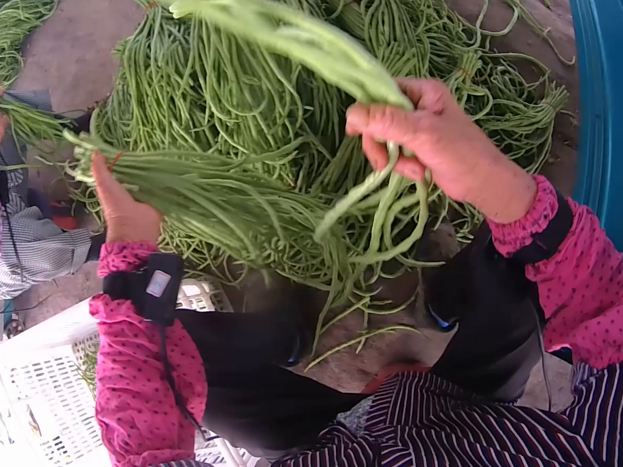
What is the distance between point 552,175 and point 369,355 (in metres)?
0.630

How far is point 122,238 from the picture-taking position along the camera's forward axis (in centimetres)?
29.4

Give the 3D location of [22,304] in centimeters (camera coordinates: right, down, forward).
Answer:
(-105.2, 30.9, 83.2)

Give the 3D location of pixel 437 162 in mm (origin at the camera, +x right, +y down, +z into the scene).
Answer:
(87, -46, 206)

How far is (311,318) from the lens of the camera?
0.697 m

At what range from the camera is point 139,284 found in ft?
0.882

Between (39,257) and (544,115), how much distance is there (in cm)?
116.9

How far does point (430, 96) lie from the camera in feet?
0.667

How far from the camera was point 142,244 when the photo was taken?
11.91 inches

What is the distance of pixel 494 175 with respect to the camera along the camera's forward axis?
0.654 feet

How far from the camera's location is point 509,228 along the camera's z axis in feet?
0.728

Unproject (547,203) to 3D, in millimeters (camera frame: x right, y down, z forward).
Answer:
(180, -16, 196)

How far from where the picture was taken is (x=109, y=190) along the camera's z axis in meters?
0.308

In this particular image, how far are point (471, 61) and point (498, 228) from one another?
21.44 inches

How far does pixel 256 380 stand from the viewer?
0.395 m

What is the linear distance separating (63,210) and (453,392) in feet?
3.661

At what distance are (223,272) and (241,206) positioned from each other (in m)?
0.392

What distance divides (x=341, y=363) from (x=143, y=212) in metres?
0.554
